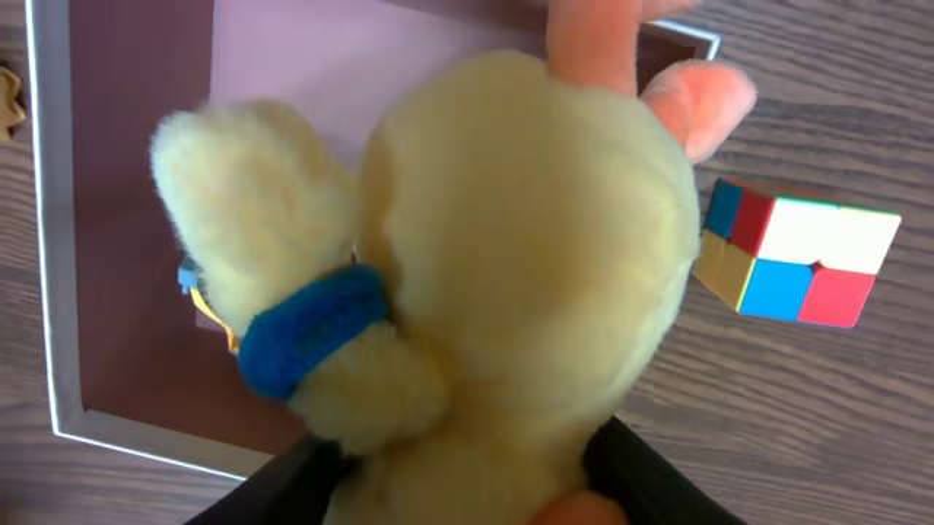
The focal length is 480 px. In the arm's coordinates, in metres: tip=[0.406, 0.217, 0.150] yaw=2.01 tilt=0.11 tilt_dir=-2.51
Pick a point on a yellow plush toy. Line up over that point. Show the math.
Yellow plush toy: pixel (482, 277)
Going straight down, the gripper lands at: (461, 434)
Error right in the image ≈ 0.003 m
Error up in the image ≈ 0.036 m
Image right, in the arm's axes = (cos(yaw), sin(yaw)) = (cos(2.01), sin(2.01)) = (-0.425, 0.905)
Image up, in the arm's axes = (-sin(yaw), cos(yaw)) = (-0.905, -0.425)
Move = error right · image right + error up · image up = 0.003 · (-0.425, 0.905) + 0.036 · (-0.905, -0.425) = (-0.034, -0.013) m
New position = tip + move = (0.406, 0.217) + (-0.034, -0.013) = (0.372, 0.204) m
Distance to move = √((-0.034)² + (-0.013)²) = 0.036 m
Lined up to begin with (within 0.02 m)? 0.036 ≥ 0.02, so no
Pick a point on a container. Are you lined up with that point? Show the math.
Container: pixel (48, 219)
Going straight down, the gripper lands at: (461, 434)
Error right in the image ≈ -0.141 m
Error up in the image ≈ 0.025 m
Image right, in the arm's axes = (cos(yaw), sin(yaw)) = (cos(2.01), sin(2.01)) = (-0.425, 0.905)
Image up, in the arm's axes = (-sin(yaw), cos(yaw)) = (-0.905, -0.425)
Move = error right · image right + error up · image up = -0.141 · (-0.425, 0.905) + 0.025 · (-0.905, -0.425) = (0.037, -0.138) m
New position = tip + move = (0.406, 0.217) + (0.037, -0.138) = (0.443, 0.079) m
Distance to move = √(0.037² + (-0.138)²) = 0.143 m
Lined up (within 0.02 m)? 0.143 ≥ 0.02, so no
